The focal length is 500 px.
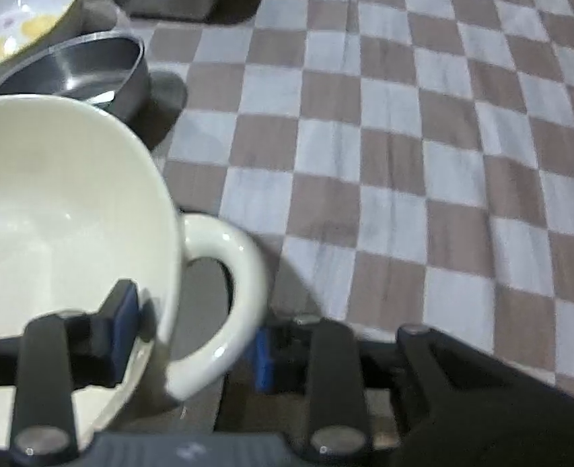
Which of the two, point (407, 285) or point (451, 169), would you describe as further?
point (451, 169)

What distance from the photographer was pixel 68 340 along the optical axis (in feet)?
0.297

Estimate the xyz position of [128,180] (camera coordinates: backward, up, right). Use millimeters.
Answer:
(-167, 18, -55)

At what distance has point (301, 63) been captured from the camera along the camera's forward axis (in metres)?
0.330

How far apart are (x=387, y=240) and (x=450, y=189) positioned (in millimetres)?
51

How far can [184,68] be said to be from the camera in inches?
13.15

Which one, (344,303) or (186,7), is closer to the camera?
(344,303)

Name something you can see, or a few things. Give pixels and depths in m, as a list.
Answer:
- bowl (1, 222): 0.190 m

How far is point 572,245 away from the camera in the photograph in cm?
26.0

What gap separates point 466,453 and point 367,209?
0.225m

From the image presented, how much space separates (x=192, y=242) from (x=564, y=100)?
295 mm

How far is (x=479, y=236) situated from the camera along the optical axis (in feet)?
0.876

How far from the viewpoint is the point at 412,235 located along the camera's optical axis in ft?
0.886

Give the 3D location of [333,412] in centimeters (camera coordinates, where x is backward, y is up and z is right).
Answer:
(-6.9, -2.5, 0.7)

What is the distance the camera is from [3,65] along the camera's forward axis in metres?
0.299

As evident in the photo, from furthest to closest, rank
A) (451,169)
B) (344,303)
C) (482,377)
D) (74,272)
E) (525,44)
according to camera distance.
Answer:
(525,44) → (451,169) → (344,303) → (74,272) → (482,377)

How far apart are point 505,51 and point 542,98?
47 millimetres

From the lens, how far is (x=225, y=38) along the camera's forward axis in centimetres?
34.5
